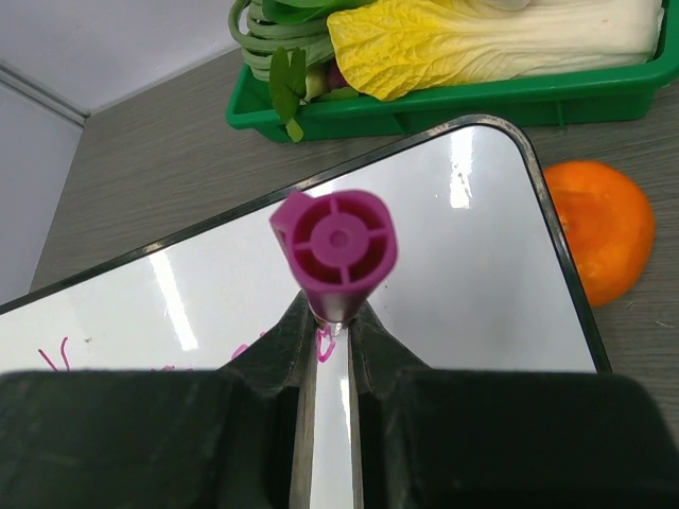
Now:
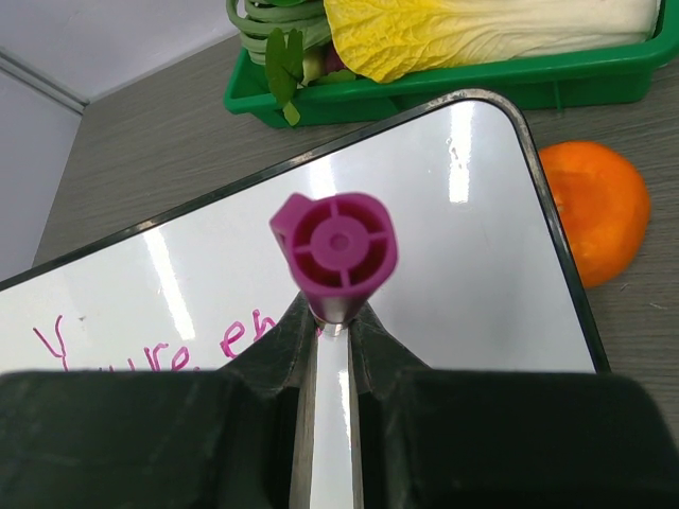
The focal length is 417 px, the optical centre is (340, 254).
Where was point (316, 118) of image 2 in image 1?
[319, 134]
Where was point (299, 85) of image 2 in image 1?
[302, 101]
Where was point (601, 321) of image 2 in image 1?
[607, 339]
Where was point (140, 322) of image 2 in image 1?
[146, 344]
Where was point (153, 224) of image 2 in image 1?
[159, 246]
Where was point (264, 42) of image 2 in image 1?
[267, 60]
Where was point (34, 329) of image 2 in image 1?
[39, 350]
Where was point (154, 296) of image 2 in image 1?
[160, 318]
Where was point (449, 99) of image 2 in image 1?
[455, 124]
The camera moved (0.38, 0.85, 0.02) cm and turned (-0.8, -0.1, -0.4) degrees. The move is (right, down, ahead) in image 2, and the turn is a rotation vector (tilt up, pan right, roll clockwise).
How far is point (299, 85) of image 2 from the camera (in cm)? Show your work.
Same point in image 1: (302, 101)
Lens distortion: small
Without the rotation = (302, 101) rotated by (0.8, 0.1, 0.4) degrees = (304, 94)
Parallax in y = 94 - 85 = 9 px, too small to triangulate
Depth by eye ≈ 37.2 cm
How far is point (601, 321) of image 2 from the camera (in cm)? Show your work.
Same point in image 1: (607, 339)
Lens distortion: small
Without the rotation = (607, 339) rotated by (0.8, 0.1, 0.4) degrees = (607, 335)
Parallax in y = 335 - 321 = 14 px
Pixels from centre = 335 - 254 = 81 px
Depth = (focal length × move down - pixels from centre × move ahead) / parallax = (417 × 0.85 - 81 × 0.02) / 14 = (354.45 - 1.62) / 14 = 352.83 / 14 = 25.2 cm
